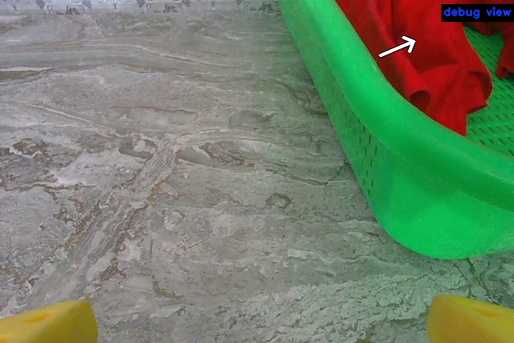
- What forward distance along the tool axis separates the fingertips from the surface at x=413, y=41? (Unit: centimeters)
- 15.9 cm.
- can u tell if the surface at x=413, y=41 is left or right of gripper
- Right.
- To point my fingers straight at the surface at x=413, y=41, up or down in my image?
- Up.
